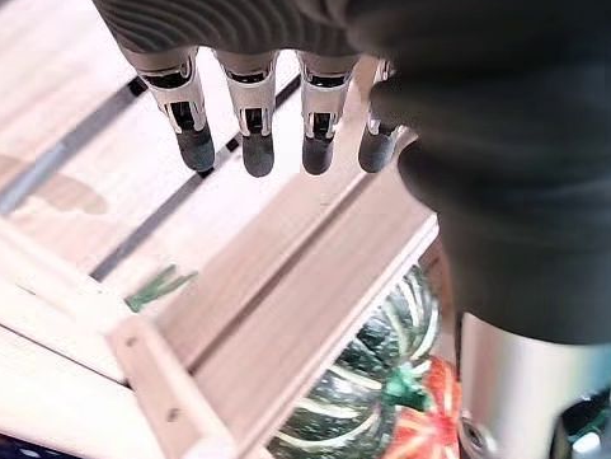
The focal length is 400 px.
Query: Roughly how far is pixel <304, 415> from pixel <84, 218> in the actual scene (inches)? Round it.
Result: ~8 in.
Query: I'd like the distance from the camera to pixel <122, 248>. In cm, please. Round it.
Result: ~27 cm.
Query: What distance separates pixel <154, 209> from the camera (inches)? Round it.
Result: ~11 in.
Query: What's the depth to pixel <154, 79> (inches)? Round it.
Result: ~5 in.
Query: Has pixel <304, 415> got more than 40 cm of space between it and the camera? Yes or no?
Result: No.
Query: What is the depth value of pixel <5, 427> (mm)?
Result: ~135 mm.
